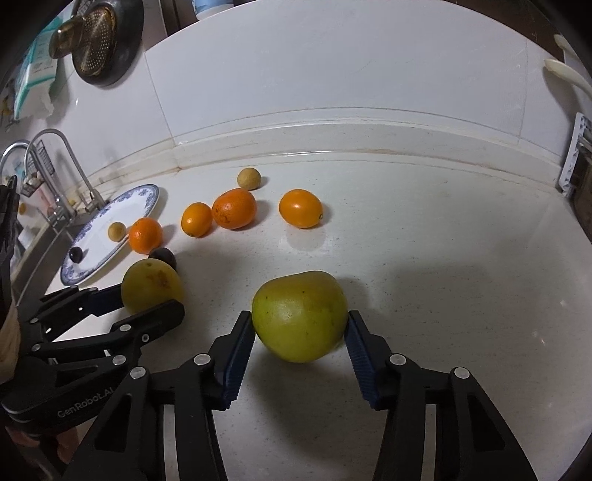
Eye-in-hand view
> How much distance separates the camera from point (120, 366)? Reply in plain English.
Maybe 66 millimeters.
> Which is nearer in depth, point (365, 380) or point (414, 275)? Reply in plain English.
That would be point (365, 380).
> how far past point (234, 413) is point (359, 180), depth-wise
Reply in plain English.
My estimate is 135 millimeters.
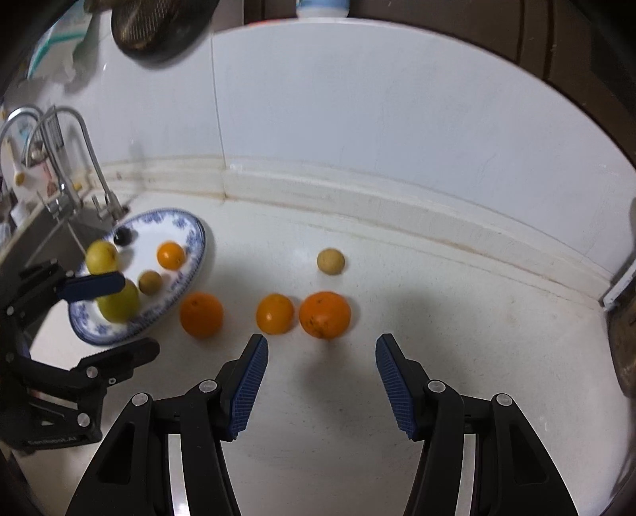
> How much distance separates the camera from point (245, 389)? Reply in plain English.
Maybe 81 millimeters.
> Which is nearer in depth, point (471, 225) or point (251, 182)? Reply in plain English.
That would be point (471, 225).
